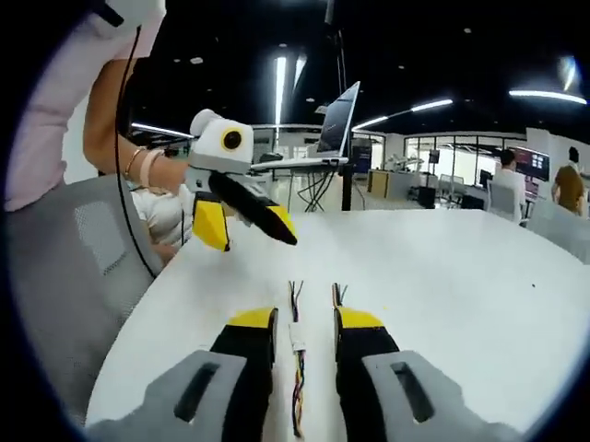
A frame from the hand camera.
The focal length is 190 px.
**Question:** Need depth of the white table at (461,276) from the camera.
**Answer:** Roughly 8.7 inches.

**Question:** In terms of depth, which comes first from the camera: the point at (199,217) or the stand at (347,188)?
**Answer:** The point at (199,217).

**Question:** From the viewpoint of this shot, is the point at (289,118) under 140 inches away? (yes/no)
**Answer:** No.

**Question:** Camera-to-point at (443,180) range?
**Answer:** Roughly 161.6 inches.

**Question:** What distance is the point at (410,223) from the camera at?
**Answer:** Roughly 18.7 inches.

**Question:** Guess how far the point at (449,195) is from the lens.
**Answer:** Roughly 154.6 inches.

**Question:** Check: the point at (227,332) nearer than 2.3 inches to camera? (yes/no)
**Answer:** No.

